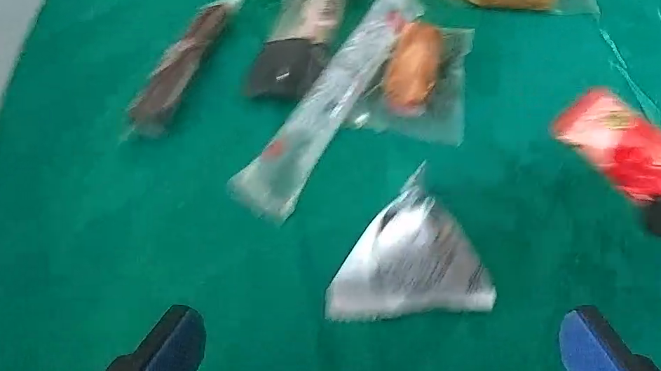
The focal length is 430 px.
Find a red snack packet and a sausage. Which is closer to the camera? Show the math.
Red snack packet: pixel (637, 157), depth ≈ 15.4 cm
Sausage: pixel (415, 62), depth ≈ 20.7 cm
Comparison: 15.4 < 20.7
Closer: red snack packet
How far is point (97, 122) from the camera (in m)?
0.193
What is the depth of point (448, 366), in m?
0.147
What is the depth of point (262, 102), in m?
0.207
